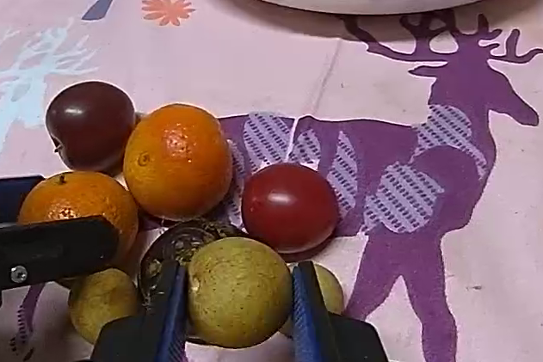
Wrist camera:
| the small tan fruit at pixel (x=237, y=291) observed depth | 11 centimeters |
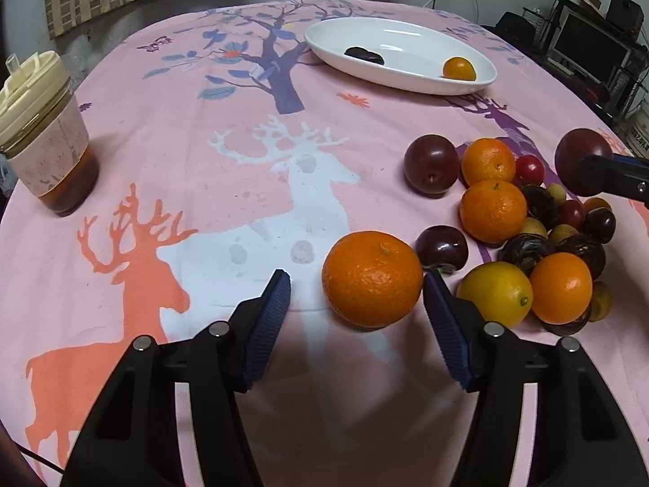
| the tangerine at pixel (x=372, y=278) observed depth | 10 centimeters |
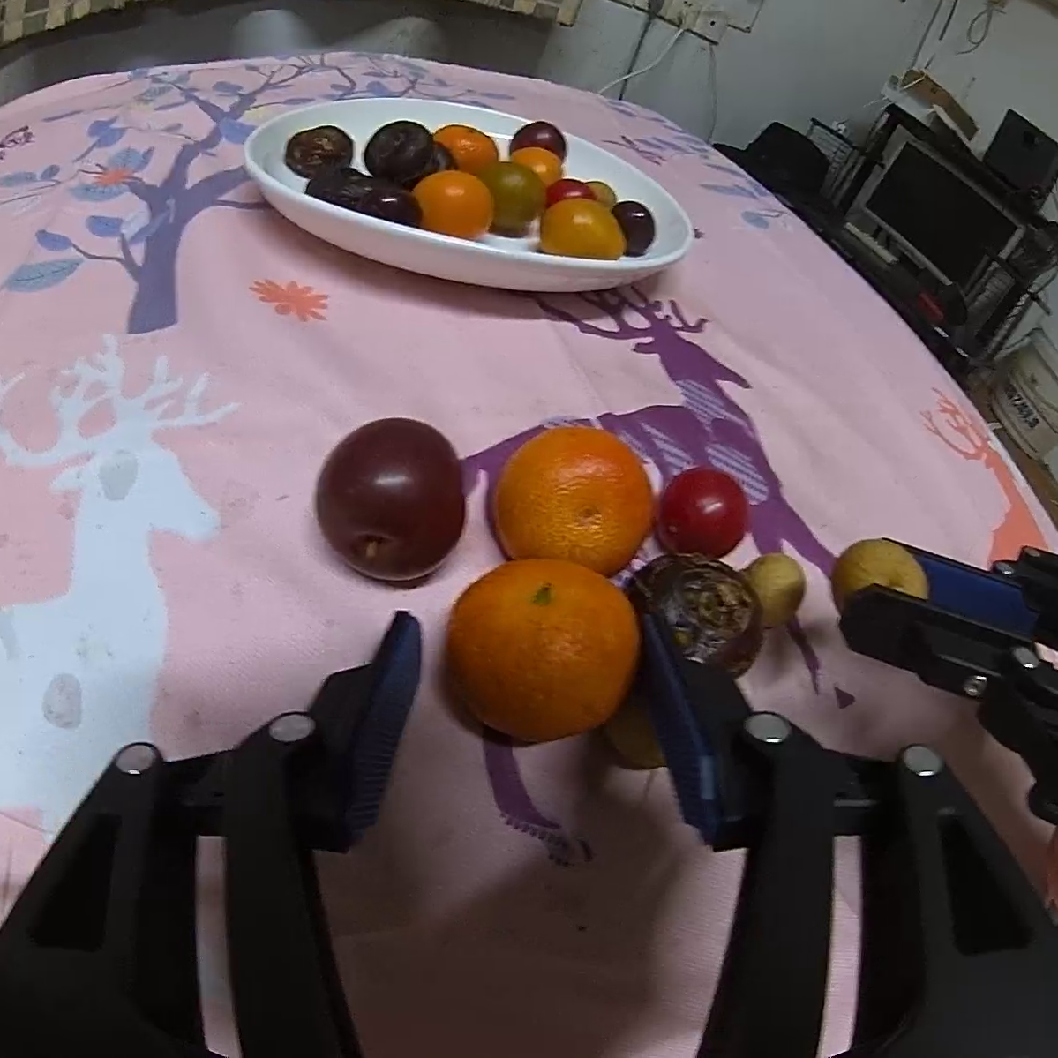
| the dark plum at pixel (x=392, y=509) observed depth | 12 centimeters |
